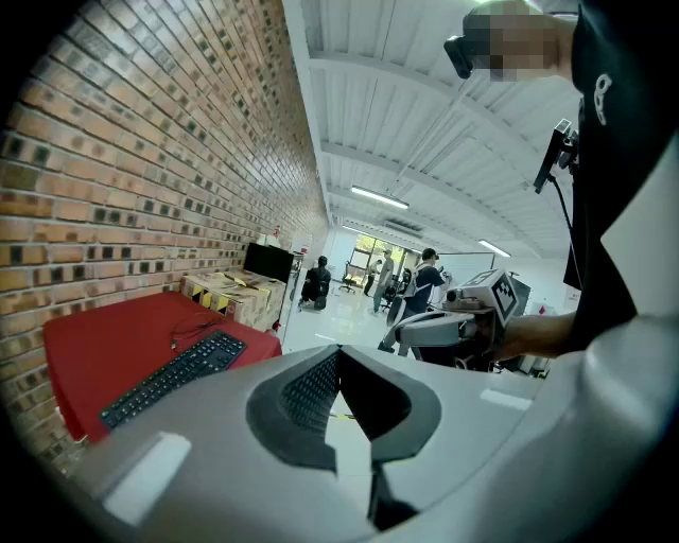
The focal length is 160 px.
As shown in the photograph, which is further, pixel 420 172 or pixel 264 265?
pixel 420 172

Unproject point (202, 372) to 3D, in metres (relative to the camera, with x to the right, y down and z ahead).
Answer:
(-0.332, 0.252, 0.279)

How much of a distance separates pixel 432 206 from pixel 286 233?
331.9 cm

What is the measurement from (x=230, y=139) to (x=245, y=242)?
29.84 inches

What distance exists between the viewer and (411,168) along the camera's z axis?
234.3cm

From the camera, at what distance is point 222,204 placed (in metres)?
0.791

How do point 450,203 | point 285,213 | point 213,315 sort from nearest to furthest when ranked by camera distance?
point 213,315 → point 285,213 → point 450,203

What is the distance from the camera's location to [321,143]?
2281 mm

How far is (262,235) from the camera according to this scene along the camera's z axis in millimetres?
1306

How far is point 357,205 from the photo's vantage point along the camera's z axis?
4.088 metres

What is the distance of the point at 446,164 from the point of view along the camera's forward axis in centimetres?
191.7

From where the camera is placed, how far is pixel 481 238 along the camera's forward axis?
3752 mm

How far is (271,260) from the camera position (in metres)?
1.234

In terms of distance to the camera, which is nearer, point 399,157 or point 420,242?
point 399,157

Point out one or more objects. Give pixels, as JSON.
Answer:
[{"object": "loose cable", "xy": [195, 331]}]

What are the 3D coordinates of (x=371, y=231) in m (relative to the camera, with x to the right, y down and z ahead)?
(0.906, -1.032, 4.249)

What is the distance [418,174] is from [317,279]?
251.8cm

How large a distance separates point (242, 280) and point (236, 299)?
37.9cm
